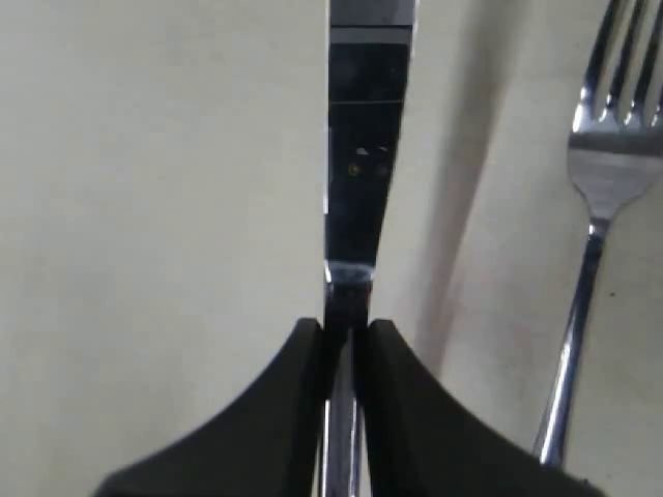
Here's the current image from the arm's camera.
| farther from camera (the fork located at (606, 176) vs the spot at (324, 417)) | fork located at (606, 176) |
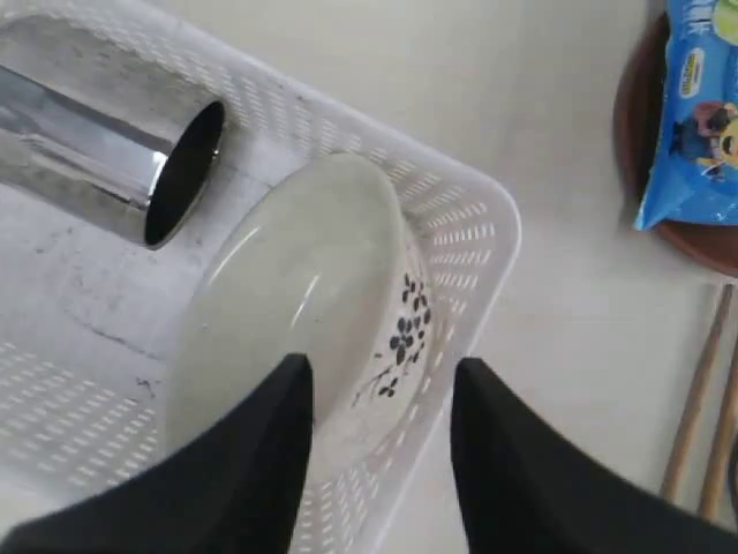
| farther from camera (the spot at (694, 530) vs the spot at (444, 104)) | spot at (444, 104) |
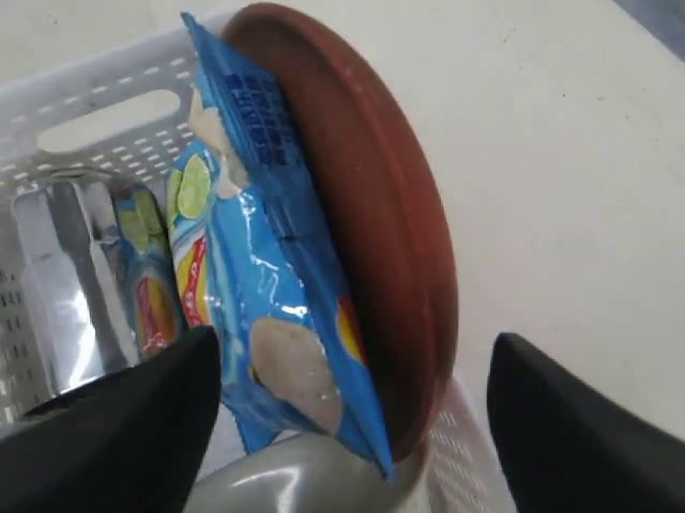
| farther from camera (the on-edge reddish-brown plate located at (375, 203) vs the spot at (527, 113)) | spot at (527, 113) |
